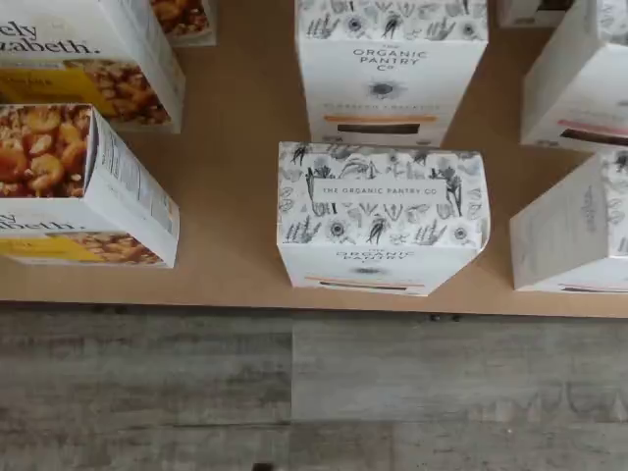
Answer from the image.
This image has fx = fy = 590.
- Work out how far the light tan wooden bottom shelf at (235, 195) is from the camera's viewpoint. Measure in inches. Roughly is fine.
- Estimated at 21in.
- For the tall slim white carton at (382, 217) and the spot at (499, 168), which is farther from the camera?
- I'd go with the spot at (499, 168).
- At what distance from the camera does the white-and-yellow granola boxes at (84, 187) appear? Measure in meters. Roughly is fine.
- Around 0.33m.
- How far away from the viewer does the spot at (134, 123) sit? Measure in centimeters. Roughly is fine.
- The depth is 53cm.
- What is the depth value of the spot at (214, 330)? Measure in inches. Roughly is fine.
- 23in from the camera.
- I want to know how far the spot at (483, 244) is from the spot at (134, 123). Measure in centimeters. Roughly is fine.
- Best guess: 34cm.
